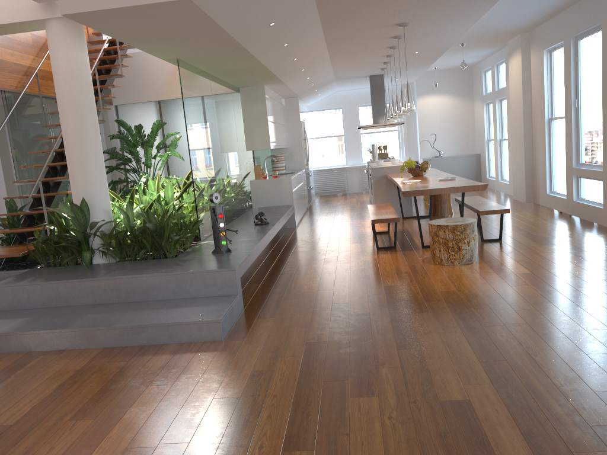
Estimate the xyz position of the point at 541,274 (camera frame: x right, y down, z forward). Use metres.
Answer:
(2.04, 0.40, 4.50)

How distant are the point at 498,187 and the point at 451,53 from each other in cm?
289

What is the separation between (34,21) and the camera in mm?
4624

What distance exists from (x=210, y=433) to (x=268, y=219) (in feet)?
15.0

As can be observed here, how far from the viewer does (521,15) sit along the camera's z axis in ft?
22.8

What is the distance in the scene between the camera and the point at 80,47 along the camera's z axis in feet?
15.5

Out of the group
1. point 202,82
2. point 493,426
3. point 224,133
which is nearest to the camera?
point 493,426

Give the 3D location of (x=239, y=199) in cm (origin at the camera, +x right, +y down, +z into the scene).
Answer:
(-93, -41, 760)

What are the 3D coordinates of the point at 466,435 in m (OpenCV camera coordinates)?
(0.68, 0.88, 2.21)

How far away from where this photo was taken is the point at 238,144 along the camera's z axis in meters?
7.85

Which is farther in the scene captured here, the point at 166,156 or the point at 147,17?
the point at 166,156

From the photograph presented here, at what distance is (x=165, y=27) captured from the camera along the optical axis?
13.3 ft

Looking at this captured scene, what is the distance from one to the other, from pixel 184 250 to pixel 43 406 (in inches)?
101

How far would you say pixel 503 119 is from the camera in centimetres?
1043

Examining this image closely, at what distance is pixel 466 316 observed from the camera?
3.64 meters

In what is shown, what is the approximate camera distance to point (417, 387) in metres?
2.68

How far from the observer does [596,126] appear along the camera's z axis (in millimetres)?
6433

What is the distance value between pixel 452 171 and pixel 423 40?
550cm

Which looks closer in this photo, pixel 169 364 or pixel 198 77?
pixel 169 364

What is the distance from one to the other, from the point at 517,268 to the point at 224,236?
266cm

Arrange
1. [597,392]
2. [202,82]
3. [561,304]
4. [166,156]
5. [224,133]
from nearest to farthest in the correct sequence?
[597,392], [561,304], [202,82], [224,133], [166,156]

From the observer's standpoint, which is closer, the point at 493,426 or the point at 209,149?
the point at 493,426

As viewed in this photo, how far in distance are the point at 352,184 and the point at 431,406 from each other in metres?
11.1
